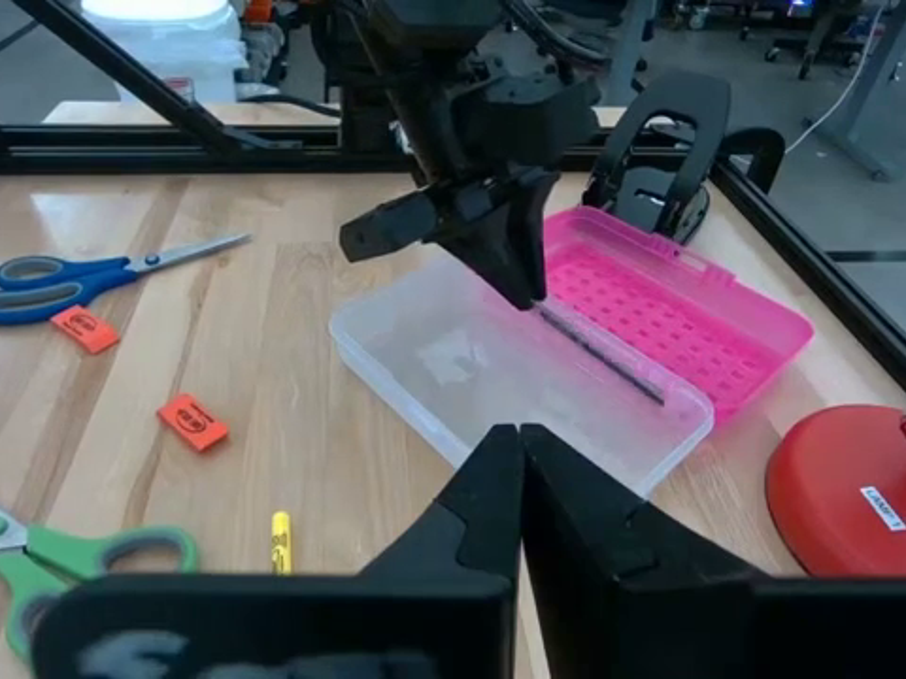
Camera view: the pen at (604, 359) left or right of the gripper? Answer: Right, that's it.
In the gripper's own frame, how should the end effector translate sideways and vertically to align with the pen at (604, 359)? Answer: Shift 83 millimeters right and 91 millimeters down.
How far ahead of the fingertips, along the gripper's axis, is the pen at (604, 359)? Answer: About 264 millimeters.
